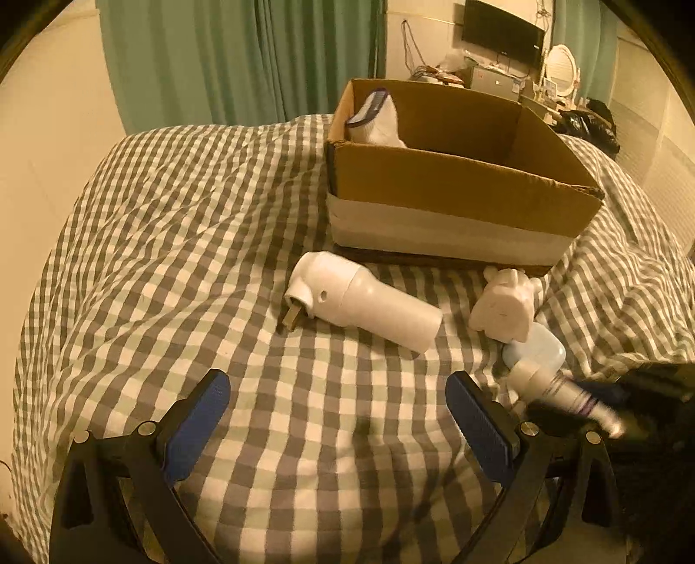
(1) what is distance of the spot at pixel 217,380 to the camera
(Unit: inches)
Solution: 3.8 inches from the camera.
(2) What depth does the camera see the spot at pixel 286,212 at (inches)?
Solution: Somewhere near 9.7 inches.
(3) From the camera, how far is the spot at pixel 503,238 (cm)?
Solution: It's roughly 17.2 centimetres from the lens.
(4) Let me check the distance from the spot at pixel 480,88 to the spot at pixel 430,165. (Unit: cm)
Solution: Around 182.1 centimetres, point to point.
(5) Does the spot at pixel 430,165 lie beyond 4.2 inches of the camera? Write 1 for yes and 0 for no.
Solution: 1
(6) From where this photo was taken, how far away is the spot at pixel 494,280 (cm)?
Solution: Roughly 18.3 centimetres.
